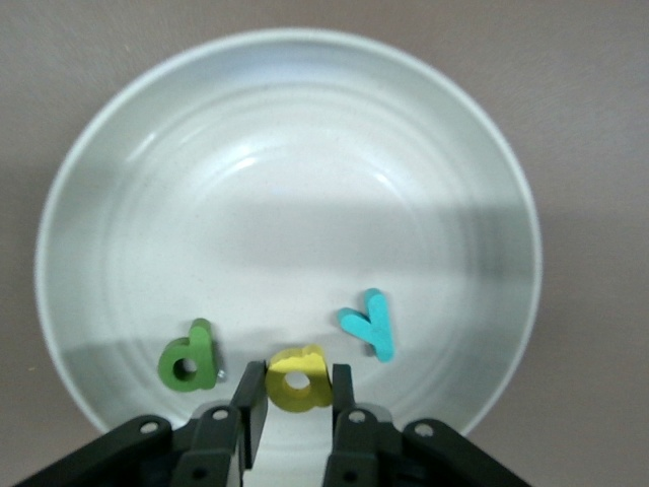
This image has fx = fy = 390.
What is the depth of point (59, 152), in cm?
15.9
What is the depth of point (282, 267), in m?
0.174
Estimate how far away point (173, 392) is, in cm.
18.0
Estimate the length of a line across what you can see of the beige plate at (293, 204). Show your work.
Actual size ~ 19.1 cm
Edge pixels: (39, 228), (540, 233)
Size in the image = sqrt((540 - 39)**2 + (233 - 228)**2) = 501 px
